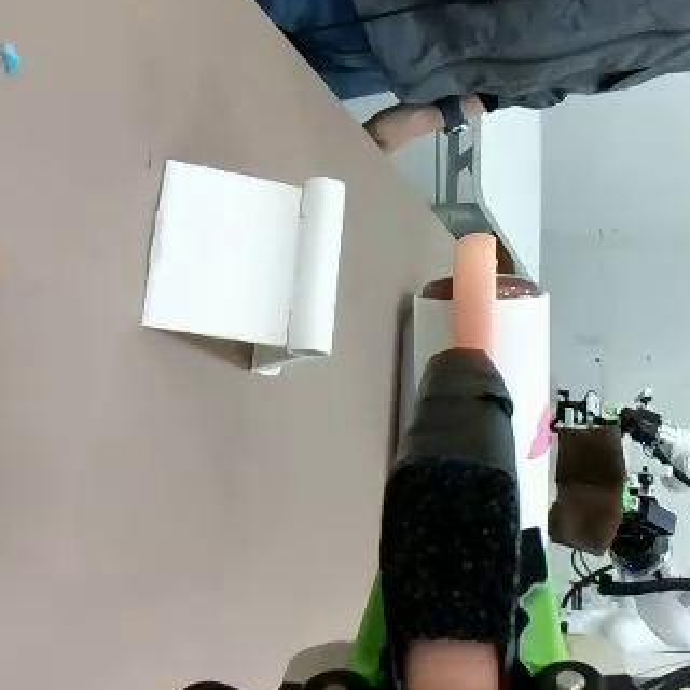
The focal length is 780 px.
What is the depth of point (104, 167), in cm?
39.9
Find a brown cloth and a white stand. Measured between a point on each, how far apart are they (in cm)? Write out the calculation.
Brown cloth: at (591, 466), depth ≈ 90.1 cm
White stand: at (246, 246), depth ≈ 46.2 cm
Offset in the image plane ≈ 38.0 cm
Depth offset = 90.1 - 46.2 = 43.9 cm
Straight-line distance = sqrt(offset in the image plane^2 + depth offset^2) = sqrt(38.0^2 + 43.9^2) = 58.1 cm
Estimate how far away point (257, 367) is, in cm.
54.6
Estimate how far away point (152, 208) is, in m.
0.441
